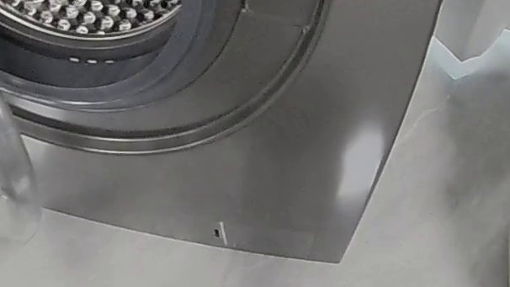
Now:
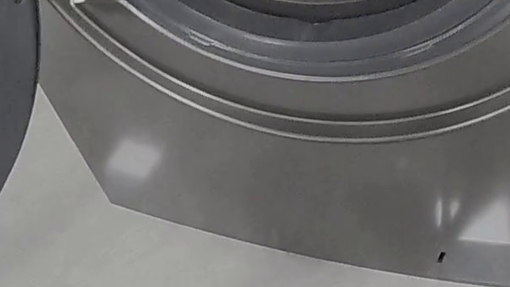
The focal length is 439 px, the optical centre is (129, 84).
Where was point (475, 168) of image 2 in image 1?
[209, 175]
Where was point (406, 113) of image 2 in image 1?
[140, 135]
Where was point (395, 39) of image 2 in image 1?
[115, 88]
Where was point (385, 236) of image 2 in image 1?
[168, 215]
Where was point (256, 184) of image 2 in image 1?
[63, 174]
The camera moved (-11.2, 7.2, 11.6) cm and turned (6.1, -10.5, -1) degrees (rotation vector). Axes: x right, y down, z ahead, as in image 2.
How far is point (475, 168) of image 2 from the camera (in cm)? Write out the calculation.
Same point in image 1: (209, 175)
Lens distortion: too large to triangulate
Estimated depth ≈ 27.9 cm
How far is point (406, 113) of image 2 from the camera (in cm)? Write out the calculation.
Same point in image 1: (140, 135)
Lens distortion: too large to triangulate
Estimated depth ≈ 27.8 cm
